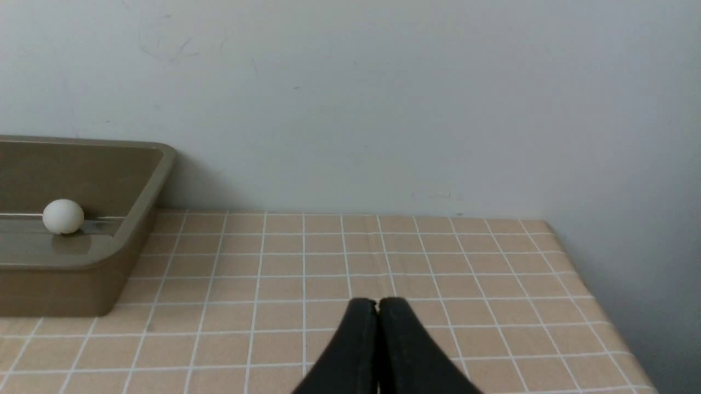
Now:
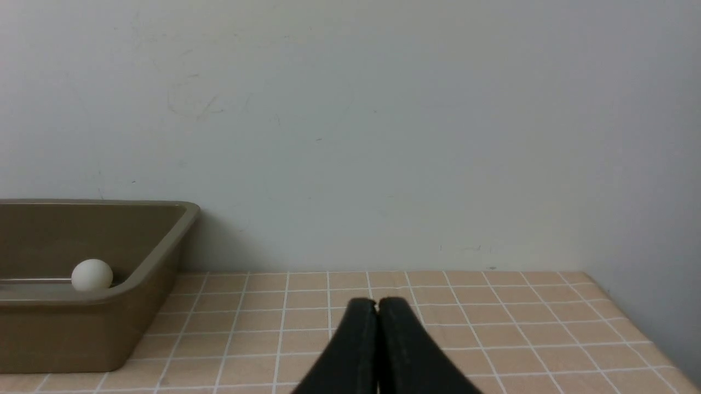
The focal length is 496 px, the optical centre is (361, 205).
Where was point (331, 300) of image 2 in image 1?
[305, 245]
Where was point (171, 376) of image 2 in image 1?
[157, 322]
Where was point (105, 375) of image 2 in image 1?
[95, 320]
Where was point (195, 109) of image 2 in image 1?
[168, 49]
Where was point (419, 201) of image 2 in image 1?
[394, 151]
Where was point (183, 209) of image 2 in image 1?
[160, 153]
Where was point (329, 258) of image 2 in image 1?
[305, 200]
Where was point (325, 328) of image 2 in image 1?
[300, 275]
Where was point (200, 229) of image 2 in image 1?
[178, 170]
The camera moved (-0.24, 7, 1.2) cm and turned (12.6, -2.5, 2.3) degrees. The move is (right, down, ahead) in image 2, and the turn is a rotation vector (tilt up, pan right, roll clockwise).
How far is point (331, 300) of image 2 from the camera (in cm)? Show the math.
Match in image 1: (305, 245)
Lens distortion: small
Without the rotation = (305, 245) rotated by (-12.6, 2.5, -2.3) degrees = (329, 360)
Parallax in y = 360 − 300 = 60 px
Pixels from centre = 360 − 205 = 155 px
Depth = (focal length × move down − pixels from centre × move ahead) / parallax = (496 × 7 − 155 × 1.2) / 60 = (3472 − 186) / 60 = 3286 / 60 = 54.8 cm
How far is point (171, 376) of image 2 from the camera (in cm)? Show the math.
Match in image 1: (157, 322)
Lens distortion: small
Without the rotation = (157, 322) rotated by (-12.6, 2.5, -2.3) degrees = (174, 451)
Parallax in y = 451 − 376 = 75 px
Pixels from centre = 451 − 205 = 246 px
Depth = (focal length × move down − pixels from centre × move ahead) / parallax = (496 × 7 − 246 × 1.2) / 75 = (3472 − 295.2) / 75 = 3176.8 / 75 = 42.4 cm
